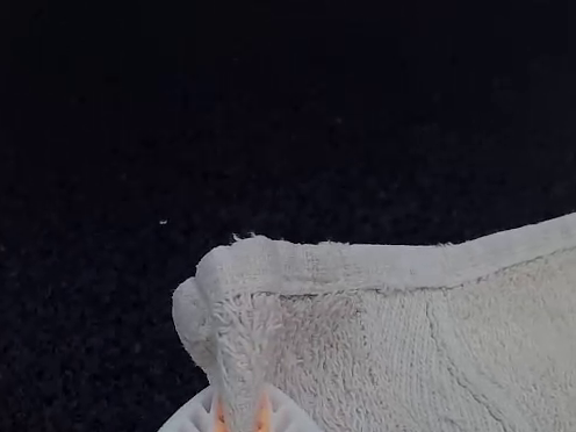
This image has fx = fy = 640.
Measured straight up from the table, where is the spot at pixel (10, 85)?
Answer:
0.0 centimeters
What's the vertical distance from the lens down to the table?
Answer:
18.1 centimeters
